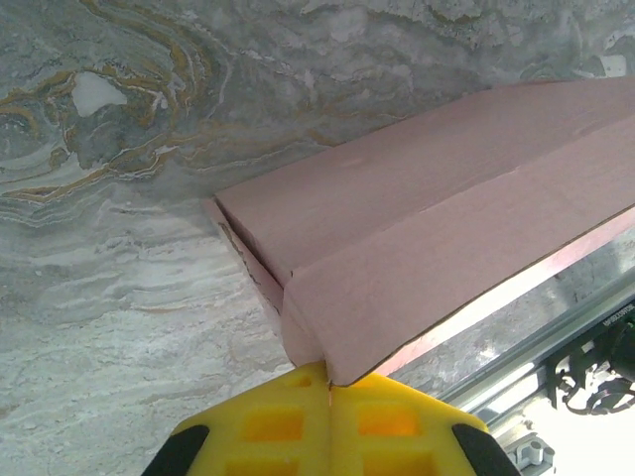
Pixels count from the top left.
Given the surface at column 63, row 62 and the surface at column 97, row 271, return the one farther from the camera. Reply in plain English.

Looks like the surface at column 97, row 271.

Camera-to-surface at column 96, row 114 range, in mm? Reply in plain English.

The camera is 179 mm from the surface at column 96, row 114.

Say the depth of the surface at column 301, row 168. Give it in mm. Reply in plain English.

Maybe 204 mm.

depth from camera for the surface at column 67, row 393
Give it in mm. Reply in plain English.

Maybe 207 mm.

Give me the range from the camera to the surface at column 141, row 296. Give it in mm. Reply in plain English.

208 mm from the camera.

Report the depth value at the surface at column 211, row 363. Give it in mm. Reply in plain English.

It's 235 mm away.

